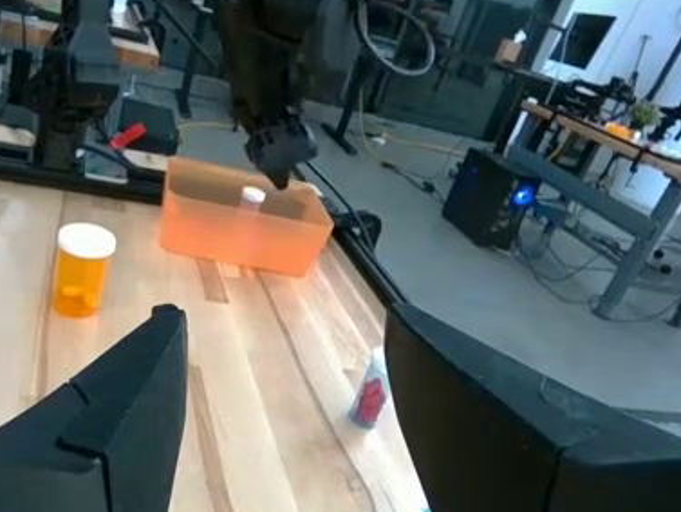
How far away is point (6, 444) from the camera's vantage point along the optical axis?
0.187ft

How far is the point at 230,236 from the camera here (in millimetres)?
597

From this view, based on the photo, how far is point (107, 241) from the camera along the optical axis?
44.9cm

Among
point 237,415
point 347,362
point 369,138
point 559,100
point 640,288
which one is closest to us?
point 237,415

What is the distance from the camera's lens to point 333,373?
20.17 inches

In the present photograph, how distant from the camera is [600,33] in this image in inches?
152.46

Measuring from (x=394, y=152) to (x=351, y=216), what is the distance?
4.34m

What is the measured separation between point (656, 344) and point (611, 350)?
373mm

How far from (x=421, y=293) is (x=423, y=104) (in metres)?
3.11

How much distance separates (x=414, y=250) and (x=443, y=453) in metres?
3.18

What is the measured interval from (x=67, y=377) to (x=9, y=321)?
7.5 centimetres

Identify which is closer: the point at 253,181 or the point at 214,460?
the point at 214,460

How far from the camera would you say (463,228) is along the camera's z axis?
3.73 meters

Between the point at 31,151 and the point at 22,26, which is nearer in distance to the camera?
the point at 31,151

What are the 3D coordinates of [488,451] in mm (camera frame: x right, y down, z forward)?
(18, 24, 76)

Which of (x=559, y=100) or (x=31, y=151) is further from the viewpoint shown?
(x=559, y=100)

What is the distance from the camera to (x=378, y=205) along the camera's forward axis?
376.3 cm

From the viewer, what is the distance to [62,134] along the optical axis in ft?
2.03

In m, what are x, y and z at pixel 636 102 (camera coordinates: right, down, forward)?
(1.665, -0.882, 3.625)

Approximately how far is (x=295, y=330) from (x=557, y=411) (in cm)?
48.9

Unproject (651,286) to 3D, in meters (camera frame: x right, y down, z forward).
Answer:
(1.615, 0.157, 3.406)

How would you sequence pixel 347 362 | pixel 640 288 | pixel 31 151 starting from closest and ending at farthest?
pixel 347 362 < pixel 31 151 < pixel 640 288

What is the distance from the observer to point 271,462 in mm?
396
